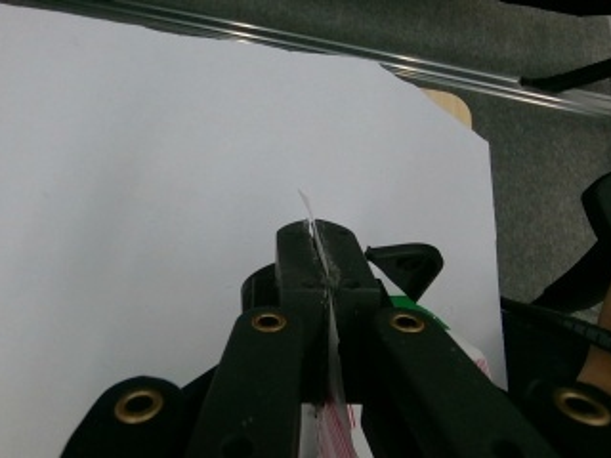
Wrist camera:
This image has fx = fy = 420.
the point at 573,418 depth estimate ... 5.7 centimeters.
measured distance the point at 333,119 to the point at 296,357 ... 31.7 centimeters.
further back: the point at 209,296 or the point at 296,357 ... The point at 209,296.
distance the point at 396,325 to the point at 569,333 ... 26.0 centimeters.
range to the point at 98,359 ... 26.2 centimeters.
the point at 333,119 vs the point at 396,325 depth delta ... 28.5 centimeters.
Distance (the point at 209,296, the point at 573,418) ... 25.4 centimeters.
